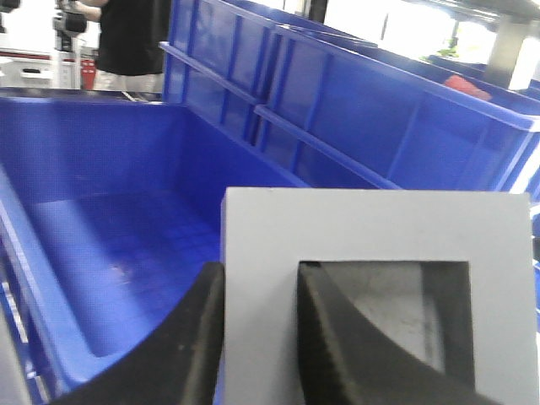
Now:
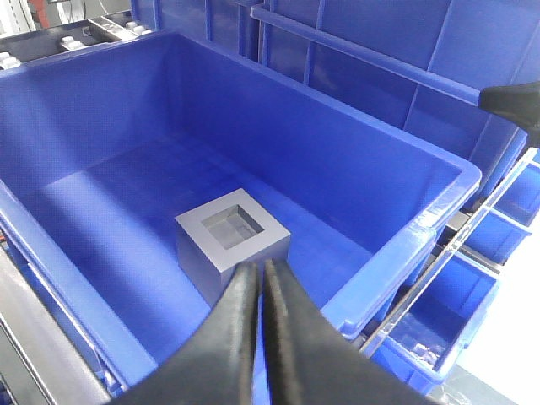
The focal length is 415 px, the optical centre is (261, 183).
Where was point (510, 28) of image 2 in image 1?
[451, 153]
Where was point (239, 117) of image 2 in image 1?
[220, 183]
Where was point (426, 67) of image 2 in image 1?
[386, 175]
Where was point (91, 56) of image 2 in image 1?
[111, 107]
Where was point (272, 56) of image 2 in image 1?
[267, 149]
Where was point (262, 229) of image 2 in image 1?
hidden
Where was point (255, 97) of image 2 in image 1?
[236, 167]
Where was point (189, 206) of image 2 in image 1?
[156, 249]
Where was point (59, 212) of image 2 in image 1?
[40, 226]
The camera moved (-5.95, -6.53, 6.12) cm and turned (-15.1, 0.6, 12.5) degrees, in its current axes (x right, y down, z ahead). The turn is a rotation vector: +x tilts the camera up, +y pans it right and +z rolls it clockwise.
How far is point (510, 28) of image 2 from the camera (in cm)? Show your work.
Match in image 1: (451, 153)
Lens distortion: small
Without the rotation = (451, 153) rotated by (15.1, -0.6, -12.5) degrees = (435, -4)
Disparity in x = 435 − 510 = -75 px
Pixels from centre = 435 − 261 = 174 px
Depth = (focal length × move right − pixels from centre × move ahead) ÷ disparity = (415 × (-5.95) − 174 × 6.12) ÷ (-75) = (-2469.25 − 1064.88) ÷ (-75) = -3534.13 ÷ (-75) = 47.1 cm
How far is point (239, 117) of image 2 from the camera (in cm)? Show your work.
Match in image 1: (220, 183)
Lens distortion: small
Without the rotation = (220, 183) rotated by (15.1, -0.6, -12.5) degrees = (203, 82)
Disparity in x = 203 − 239 = -36 px
Pixels from centre = 203 − 261 = -58 px
Depth = (focal length × move right − pixels from centre × move ahead) ÷ disparity = (415 × (-5.95) − (-58) × 6.12) ÷ (-36) = (-2469.25 − (-354.96)) ÷ (-36) = -2114.29 ÷ (-36) = 58.7 cm
